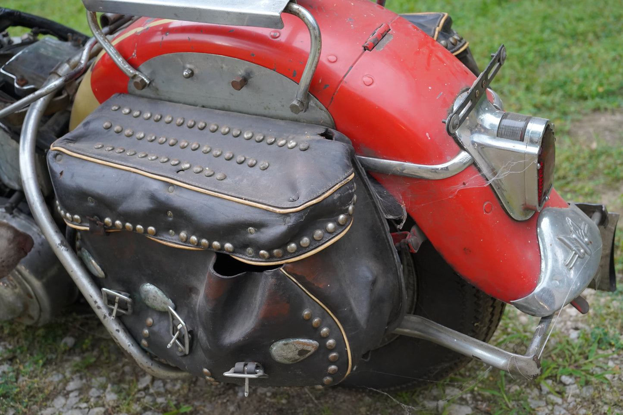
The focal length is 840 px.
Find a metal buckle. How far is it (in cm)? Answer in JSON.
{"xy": [179, 332], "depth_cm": 107.6}
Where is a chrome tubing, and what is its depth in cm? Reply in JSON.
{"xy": [69, 254], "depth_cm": 114.2}
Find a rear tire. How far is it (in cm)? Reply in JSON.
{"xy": [434, 307], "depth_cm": 122.5}
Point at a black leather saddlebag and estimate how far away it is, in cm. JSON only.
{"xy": [230, 239], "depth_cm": 97.9}
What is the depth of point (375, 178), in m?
1.07
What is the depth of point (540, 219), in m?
1.07
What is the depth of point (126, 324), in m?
1.15
